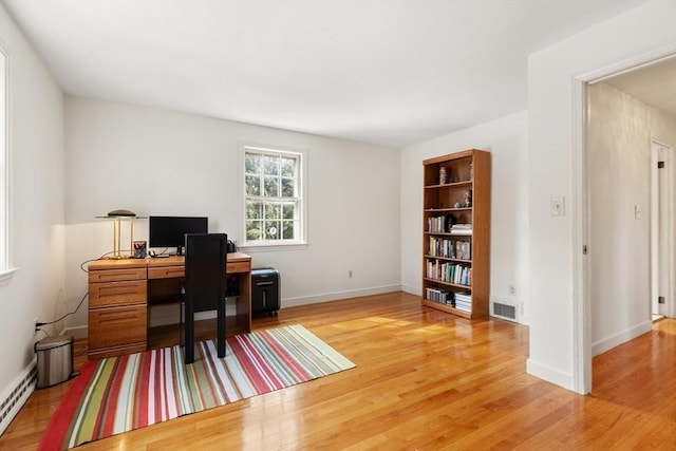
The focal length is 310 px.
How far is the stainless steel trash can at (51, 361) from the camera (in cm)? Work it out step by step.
Endpoints: (53, 336), (53, 386)
Physical size ≈ 35.6 cm
Size in the image = 386 - 336 = 50 px
Depth = focal length × physical size / size in the image = 310 × 35.6 / 50 = 220.7 cm
